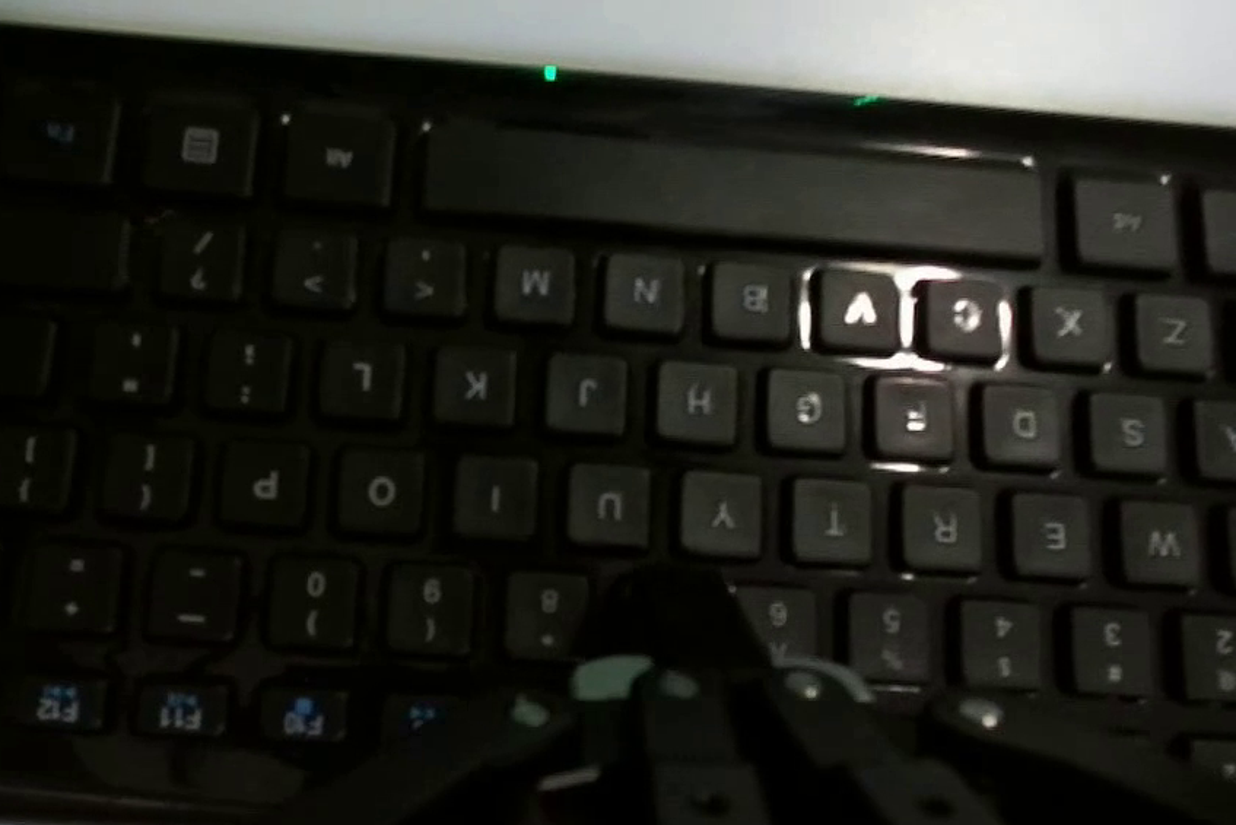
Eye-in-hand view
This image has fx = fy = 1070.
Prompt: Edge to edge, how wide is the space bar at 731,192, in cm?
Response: 1.7cm

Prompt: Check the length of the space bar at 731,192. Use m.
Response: 0.109m

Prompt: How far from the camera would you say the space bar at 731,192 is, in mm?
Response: 189mm

